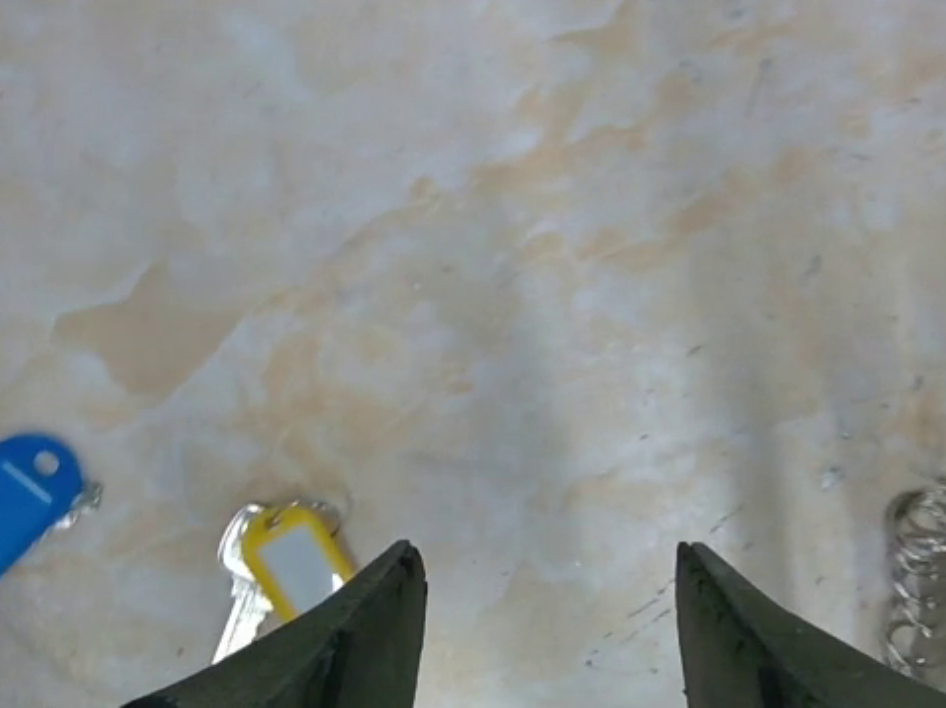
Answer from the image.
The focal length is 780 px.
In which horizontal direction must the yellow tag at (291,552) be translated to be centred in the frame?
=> Right
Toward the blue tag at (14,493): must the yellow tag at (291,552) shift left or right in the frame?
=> Left
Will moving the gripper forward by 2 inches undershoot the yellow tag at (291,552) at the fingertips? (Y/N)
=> N
